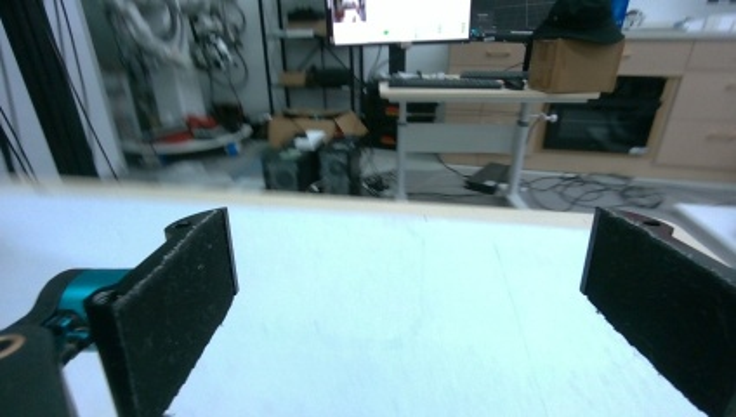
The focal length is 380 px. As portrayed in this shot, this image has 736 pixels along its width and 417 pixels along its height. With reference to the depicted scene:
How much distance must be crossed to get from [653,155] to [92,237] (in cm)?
282.0

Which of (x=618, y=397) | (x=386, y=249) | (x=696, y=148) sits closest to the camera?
(x=618, y=397)

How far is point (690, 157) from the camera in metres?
2.24

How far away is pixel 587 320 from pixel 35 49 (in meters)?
1.55

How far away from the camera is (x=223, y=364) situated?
247mm

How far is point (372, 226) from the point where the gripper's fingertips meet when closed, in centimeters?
31.1

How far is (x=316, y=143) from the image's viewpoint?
6.116 feet

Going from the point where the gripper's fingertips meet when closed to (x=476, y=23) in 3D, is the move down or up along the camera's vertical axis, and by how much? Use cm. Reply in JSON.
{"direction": "up", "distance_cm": 85.4}

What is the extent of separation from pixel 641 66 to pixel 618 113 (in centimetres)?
27.6

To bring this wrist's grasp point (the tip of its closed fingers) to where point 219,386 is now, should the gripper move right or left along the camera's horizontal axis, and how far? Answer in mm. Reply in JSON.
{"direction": "left", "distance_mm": 100}

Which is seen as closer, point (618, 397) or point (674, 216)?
point (618, 397)

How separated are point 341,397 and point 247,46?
3547mm

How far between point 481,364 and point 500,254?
0.14m

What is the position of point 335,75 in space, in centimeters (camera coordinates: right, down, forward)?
(-26.0, -109.5, 311.8)

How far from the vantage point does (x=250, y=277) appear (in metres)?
0.34

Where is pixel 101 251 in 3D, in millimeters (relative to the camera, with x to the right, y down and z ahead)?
(-272, 44, 384)

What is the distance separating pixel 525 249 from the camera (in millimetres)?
375

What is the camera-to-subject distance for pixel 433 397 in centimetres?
22.3

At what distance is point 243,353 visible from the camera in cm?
25.6

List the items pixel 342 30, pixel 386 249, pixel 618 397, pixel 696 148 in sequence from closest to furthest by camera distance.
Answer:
pixel 618 397 → pixel 386 249 → pixel 342 30 → pixel 696 148

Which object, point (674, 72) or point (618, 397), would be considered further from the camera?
point (674, 72)

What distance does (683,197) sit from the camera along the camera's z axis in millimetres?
2162

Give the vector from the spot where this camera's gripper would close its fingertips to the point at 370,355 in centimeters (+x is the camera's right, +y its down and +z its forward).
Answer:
(-0.7, 9.2, 14.1)

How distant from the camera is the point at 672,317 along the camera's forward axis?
2.72 inches

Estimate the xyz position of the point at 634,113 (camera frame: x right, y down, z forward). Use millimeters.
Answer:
(1613, -569, 2261)

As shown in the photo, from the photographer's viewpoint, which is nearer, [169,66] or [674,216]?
[674,216]

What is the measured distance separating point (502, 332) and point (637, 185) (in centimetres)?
261.0
